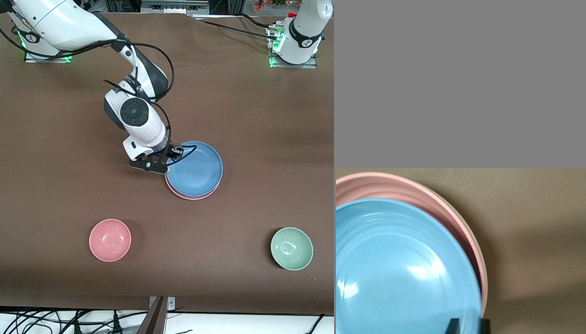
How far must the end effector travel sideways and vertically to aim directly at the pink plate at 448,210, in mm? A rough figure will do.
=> That's 16 mm left and 97 mm up.
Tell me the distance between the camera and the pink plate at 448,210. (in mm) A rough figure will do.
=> The depth is 155 mm.
